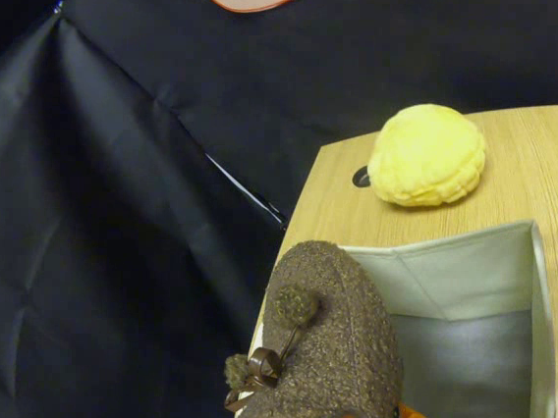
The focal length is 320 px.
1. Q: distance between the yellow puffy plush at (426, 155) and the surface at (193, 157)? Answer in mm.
roughly 592 millimeters
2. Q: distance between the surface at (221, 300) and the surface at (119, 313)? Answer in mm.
roughly 292 millimeters
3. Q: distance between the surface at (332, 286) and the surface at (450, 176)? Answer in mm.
roughly 256 millimeters
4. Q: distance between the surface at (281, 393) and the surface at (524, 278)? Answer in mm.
roughly 192 millimeters
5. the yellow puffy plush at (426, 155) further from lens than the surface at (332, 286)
Yes.
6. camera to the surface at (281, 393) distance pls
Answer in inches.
4.7 inches or so.
